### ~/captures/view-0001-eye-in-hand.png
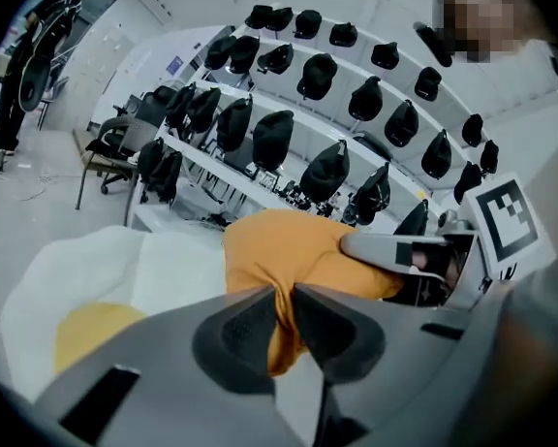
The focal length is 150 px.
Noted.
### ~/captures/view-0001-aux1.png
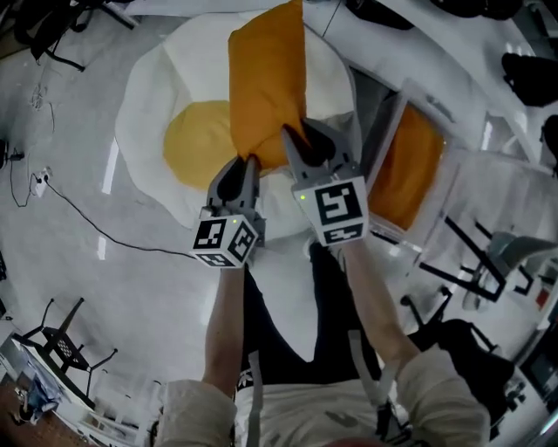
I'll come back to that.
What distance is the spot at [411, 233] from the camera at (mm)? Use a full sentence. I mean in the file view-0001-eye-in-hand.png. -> The spot at [411, 233] is at a depth of 445 millimetres.
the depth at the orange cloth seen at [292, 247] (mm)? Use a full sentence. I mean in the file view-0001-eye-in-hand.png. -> Relative to the camera, the orange cloth seen at [292, 247] sits at a depth of 131 millimetres.
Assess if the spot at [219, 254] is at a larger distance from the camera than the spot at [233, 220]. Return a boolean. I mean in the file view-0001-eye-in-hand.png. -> false
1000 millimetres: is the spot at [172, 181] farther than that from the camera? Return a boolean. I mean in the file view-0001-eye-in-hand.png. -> false
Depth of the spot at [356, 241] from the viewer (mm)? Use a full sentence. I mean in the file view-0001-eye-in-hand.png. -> The camera's distance to the spot at [356, 241] comes out to 122 millimetres.
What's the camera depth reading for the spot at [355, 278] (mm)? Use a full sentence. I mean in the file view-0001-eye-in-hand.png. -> The estimated depth of the spot at [355, 278] from the camera is 126 millimetres.
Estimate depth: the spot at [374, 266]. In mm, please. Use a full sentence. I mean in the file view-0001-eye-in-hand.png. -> Seen from the camera, the spot at [374, 266] lies at a depth of 130 millimetres.
